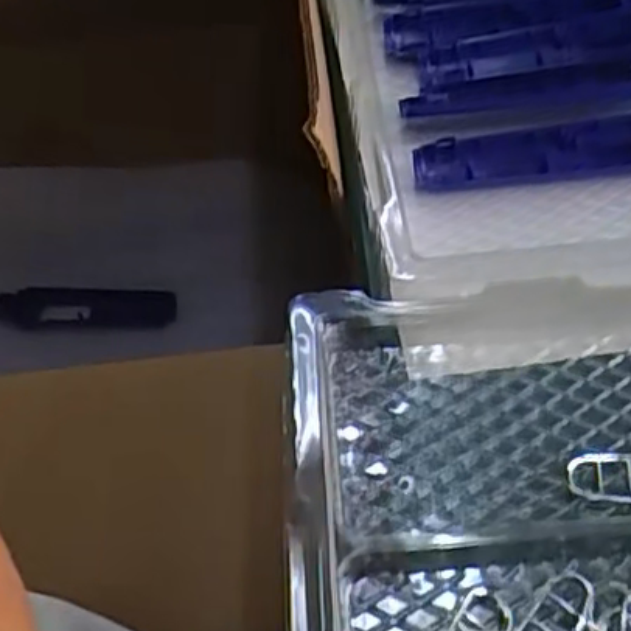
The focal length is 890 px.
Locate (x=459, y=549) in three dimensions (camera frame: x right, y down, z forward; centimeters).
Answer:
(5.6, 9.1, 35.3)

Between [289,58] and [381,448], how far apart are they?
1.665ft

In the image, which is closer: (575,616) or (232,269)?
(575,616)

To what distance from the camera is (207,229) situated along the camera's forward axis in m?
0.889

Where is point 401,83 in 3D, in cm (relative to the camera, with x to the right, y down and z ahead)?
(5.1, -13.7, 51.9)

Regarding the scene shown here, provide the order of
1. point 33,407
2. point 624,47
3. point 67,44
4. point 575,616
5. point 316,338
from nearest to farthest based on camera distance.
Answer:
point 575,616 < point 316,338 < point 624,47 < point 33,407 < point 67,44

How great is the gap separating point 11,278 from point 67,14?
25.9cm

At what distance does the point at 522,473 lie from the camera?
1.240 ft

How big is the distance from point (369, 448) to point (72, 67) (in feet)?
1.964

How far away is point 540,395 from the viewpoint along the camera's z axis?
39.8 cm

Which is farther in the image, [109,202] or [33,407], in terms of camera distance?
[109,202]

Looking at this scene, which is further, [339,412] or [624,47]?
[624,47]

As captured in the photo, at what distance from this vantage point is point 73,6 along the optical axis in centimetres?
76.8

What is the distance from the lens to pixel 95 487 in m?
0.572

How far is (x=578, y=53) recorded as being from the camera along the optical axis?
0.514 m

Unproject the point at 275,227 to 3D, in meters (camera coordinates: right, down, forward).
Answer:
(-0.039, -0.087, 0.880)

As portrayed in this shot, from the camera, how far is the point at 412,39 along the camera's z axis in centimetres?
53.2

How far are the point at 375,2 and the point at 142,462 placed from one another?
1.063ft

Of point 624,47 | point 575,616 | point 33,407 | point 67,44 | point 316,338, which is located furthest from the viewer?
point 67,44

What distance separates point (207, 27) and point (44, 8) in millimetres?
142

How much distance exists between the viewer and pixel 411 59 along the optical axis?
0.529 m

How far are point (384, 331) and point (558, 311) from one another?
8.1 centimetres

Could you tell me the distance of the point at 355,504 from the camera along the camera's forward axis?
0.375 meters
